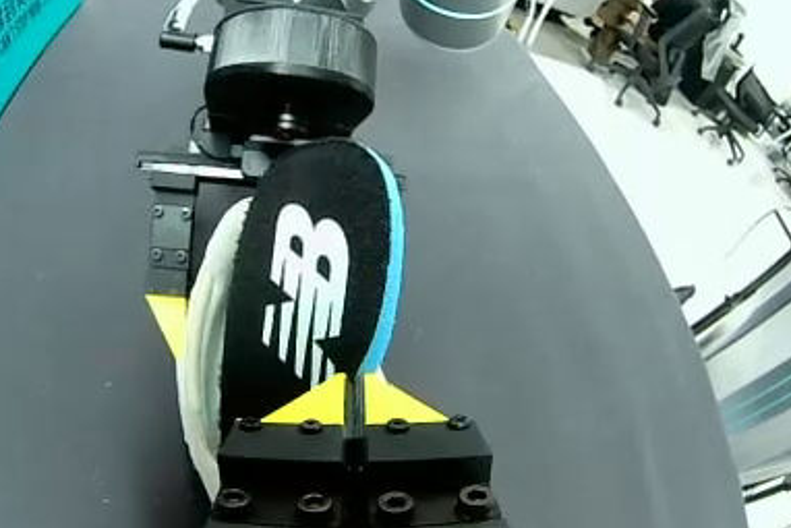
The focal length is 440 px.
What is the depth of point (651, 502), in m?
0.217
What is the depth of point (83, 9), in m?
0.432
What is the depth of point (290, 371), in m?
0.121
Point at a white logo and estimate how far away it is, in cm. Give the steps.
Location: (311, 259)
Edge pixels: (296, 371), (316, 223)
Size in pixels = √((316 - 296)² + (371 - 223)²) = 149 px
Physical size ≈ 4.4 cm
Distance from the camera = focal length × physical size / size in pixels = 440 × 4.4 / 149 = 13.0 cm
